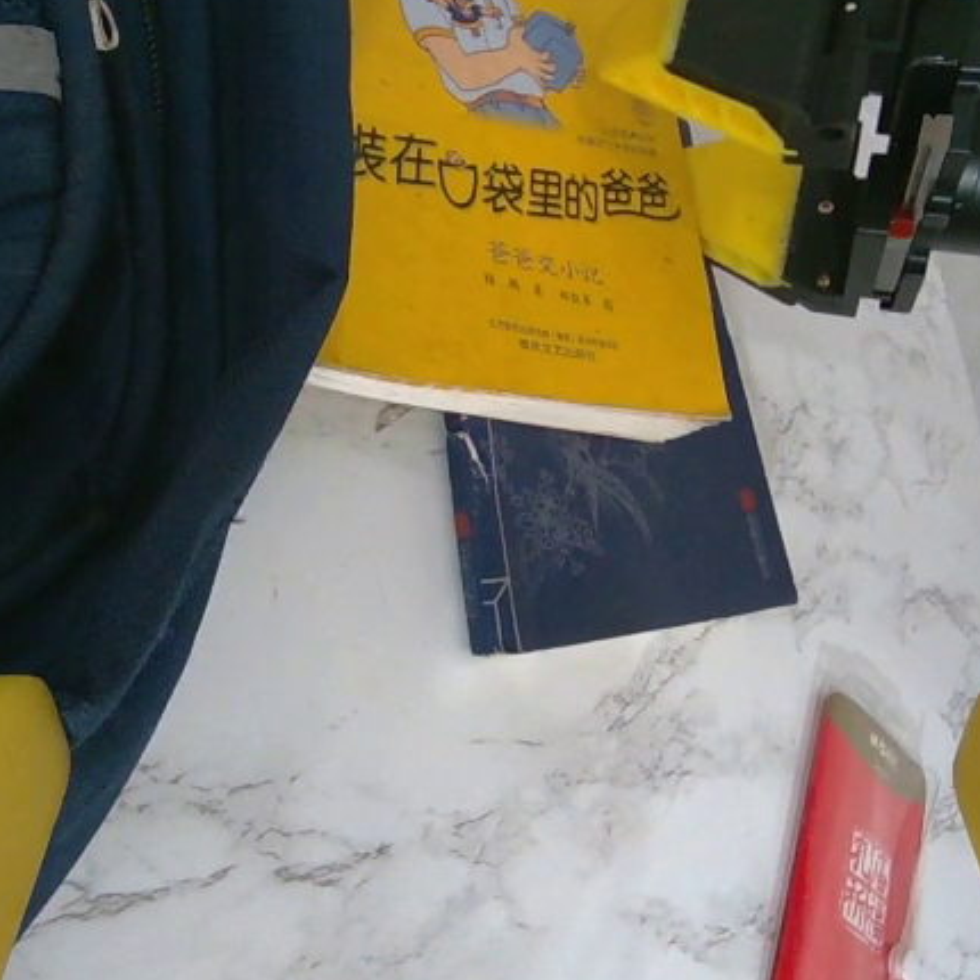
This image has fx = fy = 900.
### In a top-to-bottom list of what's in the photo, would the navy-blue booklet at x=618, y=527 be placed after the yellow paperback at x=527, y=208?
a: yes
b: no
a

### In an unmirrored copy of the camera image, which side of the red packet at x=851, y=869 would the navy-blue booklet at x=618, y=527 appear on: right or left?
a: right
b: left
b

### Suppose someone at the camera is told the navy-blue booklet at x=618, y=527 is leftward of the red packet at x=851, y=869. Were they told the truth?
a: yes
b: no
a

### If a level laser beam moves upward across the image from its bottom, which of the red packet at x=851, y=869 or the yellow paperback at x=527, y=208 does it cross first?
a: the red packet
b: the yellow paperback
a

